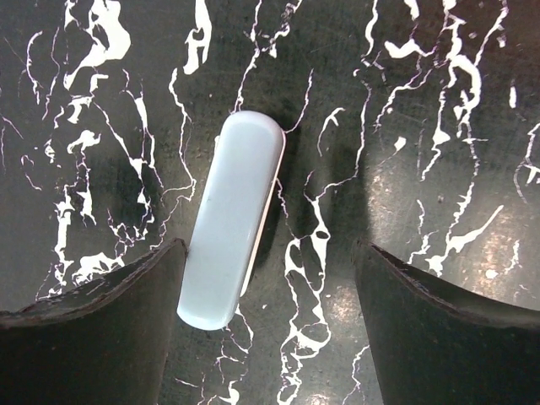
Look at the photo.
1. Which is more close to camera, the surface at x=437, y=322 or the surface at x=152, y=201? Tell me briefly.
Should be the surface at x=437, y=322.
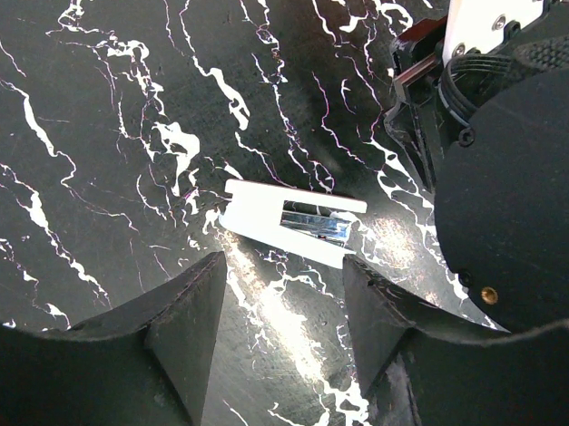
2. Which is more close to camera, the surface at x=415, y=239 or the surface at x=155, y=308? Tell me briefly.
Should be the surface at x=155, y=308.
